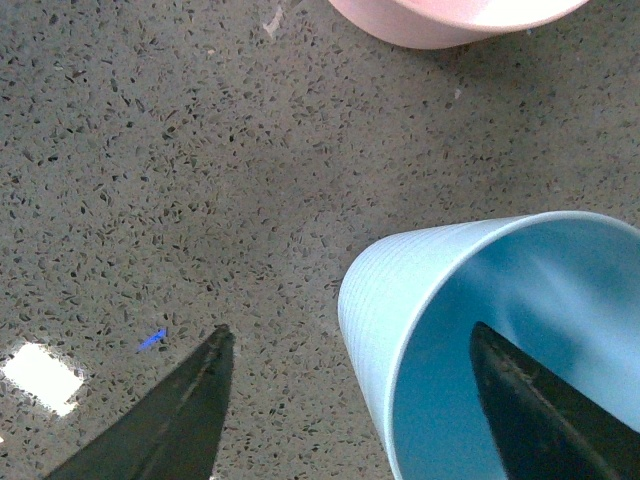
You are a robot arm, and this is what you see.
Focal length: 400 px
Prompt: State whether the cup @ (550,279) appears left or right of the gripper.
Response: right

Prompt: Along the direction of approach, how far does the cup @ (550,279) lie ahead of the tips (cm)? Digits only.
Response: 2.2

